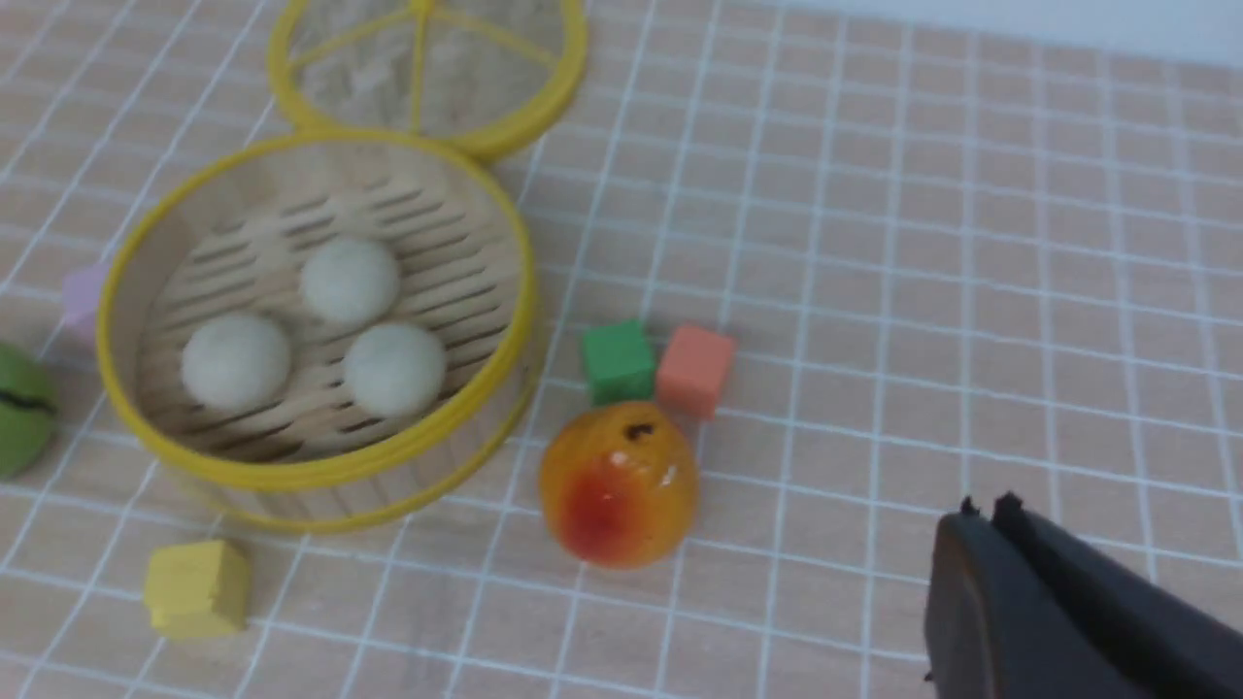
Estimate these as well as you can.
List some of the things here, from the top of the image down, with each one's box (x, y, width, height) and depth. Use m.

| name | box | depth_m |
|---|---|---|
| yellow-rimmed round basket | [268, 0, 320, 161] | 0.610 |
| yellow-rimmed round basket | [97, 131, 446, 401] | 0.531 |
| white egg | [300, 237, 100, 90] | 0.478 |
| pink block | [62, 263, 48, 81] | 0.505 |
| white egg | [181, 312, 111, 100] | 0.449 |
| green block | [582, 320, 74, 86] | 0.480 |
| white egg | [343, 323, 105, 94] | 0.446 |
| pink block | [656, 324, 80, 96] | 0.477 |
| green round vegetable | [0, 343, 56, 137] | 0.445 |
| orange pumpkin | [540, 402, 158, 167] | 0.400 |
| yellow block | [144, 540, 107, 100] | 0.410 |

